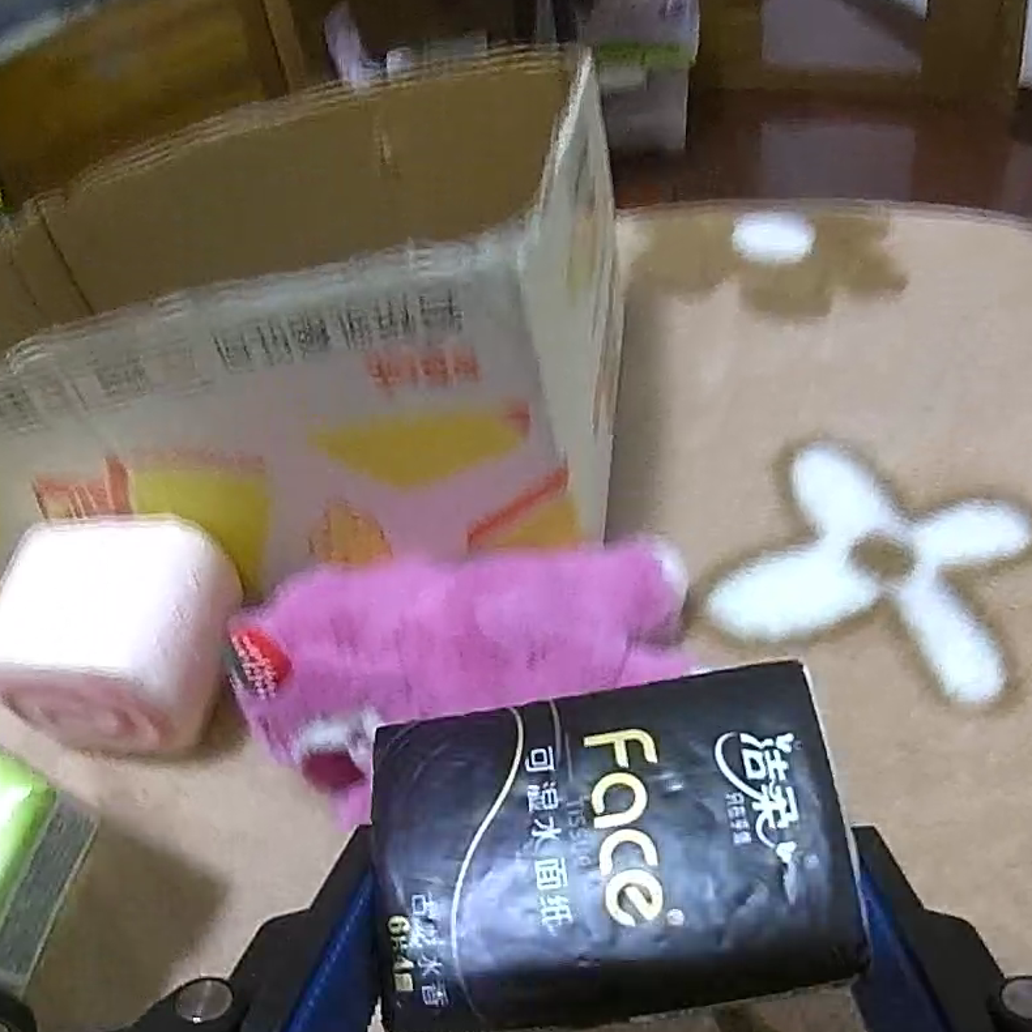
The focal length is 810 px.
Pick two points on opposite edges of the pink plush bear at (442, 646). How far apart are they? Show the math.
Real span ≈ 11.1 cm
Edges: (257, 732), (662, 545)
Span in the image = √((662 − 257)² + (732 − 545)²) = 446 px
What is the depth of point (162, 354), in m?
0.151
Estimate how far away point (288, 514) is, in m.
0.197
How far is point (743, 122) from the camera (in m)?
1.489
